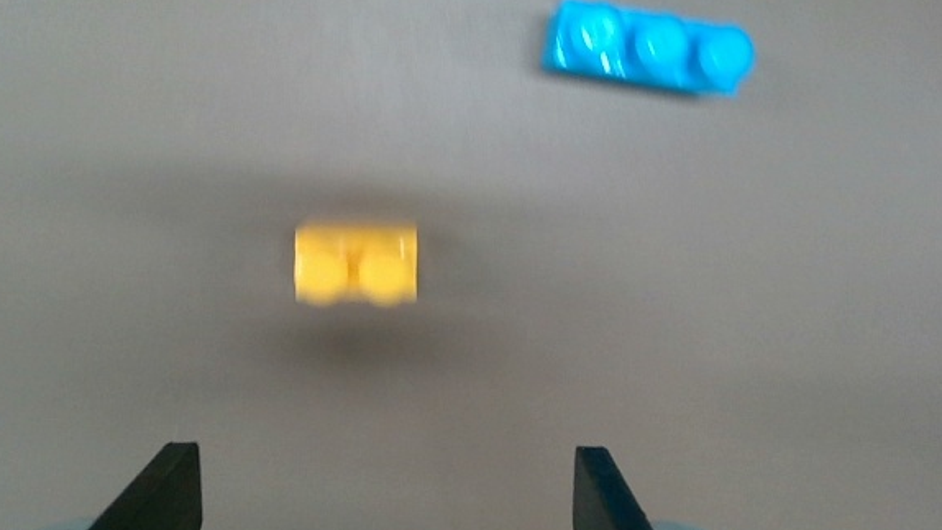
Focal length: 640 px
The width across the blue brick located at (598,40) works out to 3.5 cm.
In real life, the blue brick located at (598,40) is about 9.8 cm long.
